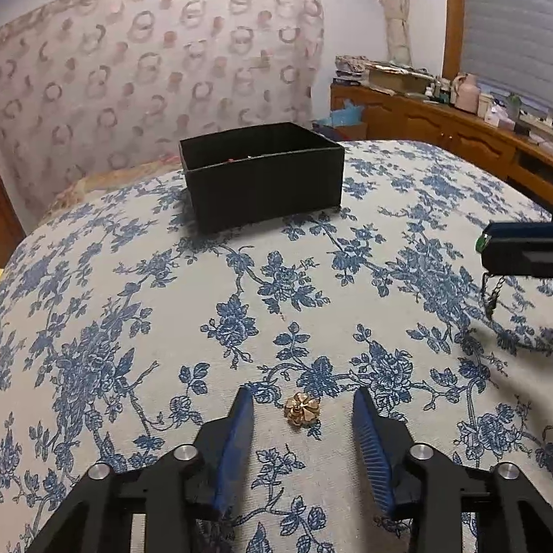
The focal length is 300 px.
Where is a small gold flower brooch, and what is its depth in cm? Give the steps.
Location: (301, 411)
Endpoints: (285, 401), (317, 419)
Span in the image = sqrt((317 - 285)**2 + (419 - 401)**2) = 37 px
True span ~ 1.6 cm
Distance = focal length * true span / span in the image = 300 * 1.6 / 37 = 13.0 cm
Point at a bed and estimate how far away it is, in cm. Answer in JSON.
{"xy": [109, 306], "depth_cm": 17.6}
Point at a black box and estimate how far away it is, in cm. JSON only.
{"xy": [262, 175], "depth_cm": 20.9}
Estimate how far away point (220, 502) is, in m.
0.066
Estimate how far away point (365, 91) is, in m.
1.532
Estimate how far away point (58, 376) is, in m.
0.138
